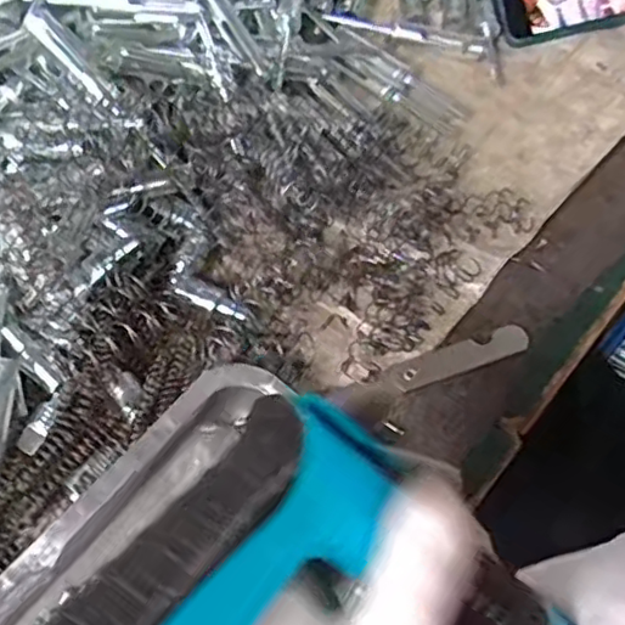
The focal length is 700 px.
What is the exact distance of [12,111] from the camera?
19.26 inches

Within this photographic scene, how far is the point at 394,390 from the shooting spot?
43.9 cm

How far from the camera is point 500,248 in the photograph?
491mm

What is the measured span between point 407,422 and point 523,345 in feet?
0.302

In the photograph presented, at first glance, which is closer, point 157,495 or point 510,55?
point 157,495

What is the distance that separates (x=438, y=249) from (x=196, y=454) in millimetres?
215

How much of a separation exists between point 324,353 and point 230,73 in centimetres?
22.0

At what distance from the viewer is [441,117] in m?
0.552

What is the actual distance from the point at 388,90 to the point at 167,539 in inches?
18.36

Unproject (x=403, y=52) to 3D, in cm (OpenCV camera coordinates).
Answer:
(6.8, -20.4, 58.8)

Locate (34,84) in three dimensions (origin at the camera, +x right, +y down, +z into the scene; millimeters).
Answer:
(-203, -163, 501)

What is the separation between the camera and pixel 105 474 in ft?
1.211

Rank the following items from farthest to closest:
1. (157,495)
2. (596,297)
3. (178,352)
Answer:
(596,297) > (178,352) > (157,495)

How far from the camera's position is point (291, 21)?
54.1 cm

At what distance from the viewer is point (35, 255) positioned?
0.457 meters

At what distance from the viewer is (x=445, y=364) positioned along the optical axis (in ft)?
1.490

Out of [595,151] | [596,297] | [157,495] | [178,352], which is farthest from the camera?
[595,151]

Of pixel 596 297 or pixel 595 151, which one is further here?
pixel 595 151

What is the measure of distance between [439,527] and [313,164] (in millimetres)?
353

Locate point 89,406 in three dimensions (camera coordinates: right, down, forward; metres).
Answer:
(-0.139, 0.059, 0.420)

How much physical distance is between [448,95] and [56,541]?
43.0cm

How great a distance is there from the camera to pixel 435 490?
191mm
